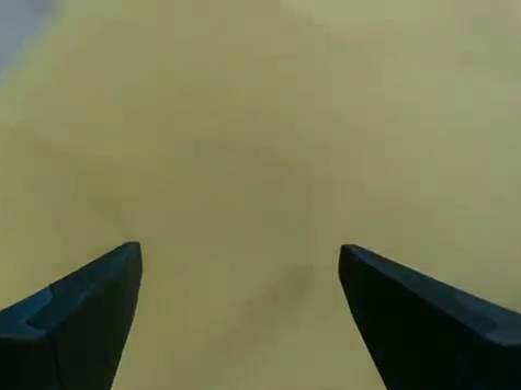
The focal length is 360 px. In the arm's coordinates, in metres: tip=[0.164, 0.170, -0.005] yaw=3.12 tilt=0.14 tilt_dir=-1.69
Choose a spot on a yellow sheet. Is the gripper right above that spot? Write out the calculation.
Yellow sheet: pixel (231, 164)
Going straight down, the gripper lands at: (243, 249)
Gap right in the image ≈ -0.004 m
Gap up in the image ≈ 0.028 m
Image right, in the arm's axes = (cos(yaw), sin(yaw)) = (cos(3.12), sin(3.12)) = (-1.000, 0.022)
Image up, in the arm's axes = (-sin(yaw), cos(yaw)) = (-0.022, -1.000)
Move = gap right × image right + gap up × image up = -0.004 × (-1.000, 0.022) + 0.028 × (-0.022, -1.000) = (0.003, -0.028) m
New position = tip + move = (0.164, 0.170) + (0.003, -0.028) = (0.167, 0.142) m
Distance to move = √(0.003² + (-0.028)²) = 0.028 m
Lined up (within 0.02 m)? 0.028 ≥ 0.02, so no
